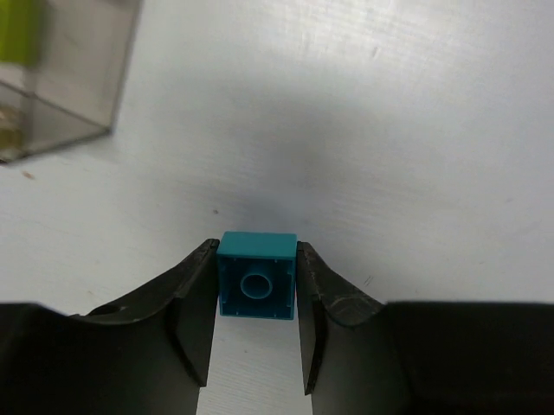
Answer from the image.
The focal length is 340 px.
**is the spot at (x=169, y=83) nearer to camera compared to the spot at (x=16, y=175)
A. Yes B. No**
A. Yes

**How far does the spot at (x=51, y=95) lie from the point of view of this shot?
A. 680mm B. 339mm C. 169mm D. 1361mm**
C. 169mm

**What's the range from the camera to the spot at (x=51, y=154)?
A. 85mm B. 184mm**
B. 184mm

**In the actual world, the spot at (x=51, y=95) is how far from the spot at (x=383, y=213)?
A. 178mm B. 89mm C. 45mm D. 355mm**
A. 178mm

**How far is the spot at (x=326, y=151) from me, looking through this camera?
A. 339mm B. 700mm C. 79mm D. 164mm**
D. 164mm

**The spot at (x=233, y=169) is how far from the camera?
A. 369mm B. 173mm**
B. 173mm

